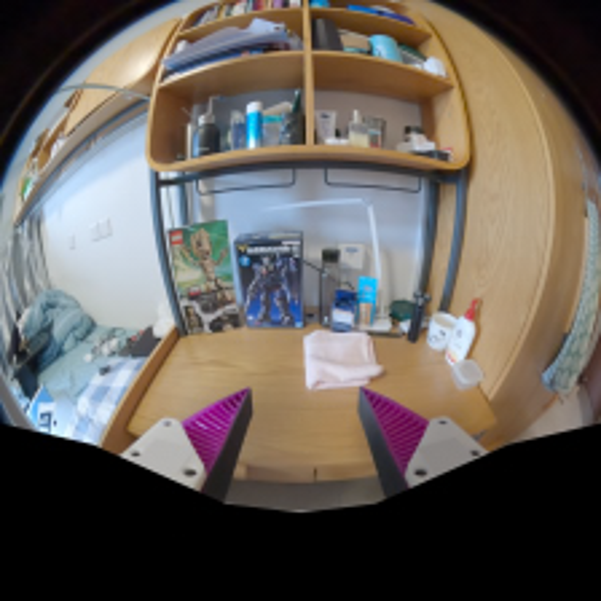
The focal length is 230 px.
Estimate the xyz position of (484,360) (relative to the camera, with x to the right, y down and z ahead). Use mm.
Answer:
(497, 166, 472)

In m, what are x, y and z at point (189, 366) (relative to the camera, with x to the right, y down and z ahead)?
(-0.329, 0.196, 0.617)

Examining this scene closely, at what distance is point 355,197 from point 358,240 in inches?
6.16

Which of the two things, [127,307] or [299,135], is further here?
[127,307]

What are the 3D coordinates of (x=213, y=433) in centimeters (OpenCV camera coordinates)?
(-4.3, 6.5, 9.5)

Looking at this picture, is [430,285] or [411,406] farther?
[430,285]

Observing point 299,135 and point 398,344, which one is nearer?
point 299,135

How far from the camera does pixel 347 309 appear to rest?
0.69 m

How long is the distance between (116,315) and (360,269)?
4.246ft

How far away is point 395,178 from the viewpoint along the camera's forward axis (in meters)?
0.70

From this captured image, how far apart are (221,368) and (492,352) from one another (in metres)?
0.74

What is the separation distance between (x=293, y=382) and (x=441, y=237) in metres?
0.68

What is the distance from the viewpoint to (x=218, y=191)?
0.72 metres

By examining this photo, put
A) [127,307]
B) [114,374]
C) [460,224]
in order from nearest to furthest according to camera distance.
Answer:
1. [460,224]
2. [114,374]
3. [127,307]

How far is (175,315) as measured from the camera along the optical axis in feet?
2.35

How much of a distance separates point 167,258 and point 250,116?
480mm

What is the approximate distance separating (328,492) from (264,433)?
74.6 cm

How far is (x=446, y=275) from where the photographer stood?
0.64 m

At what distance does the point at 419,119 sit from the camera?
21.74 inches

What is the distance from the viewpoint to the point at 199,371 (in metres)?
0.60

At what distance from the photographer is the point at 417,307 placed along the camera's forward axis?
63.3cm

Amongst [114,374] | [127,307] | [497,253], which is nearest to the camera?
[497,253]

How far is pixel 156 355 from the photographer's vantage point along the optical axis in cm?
60.6
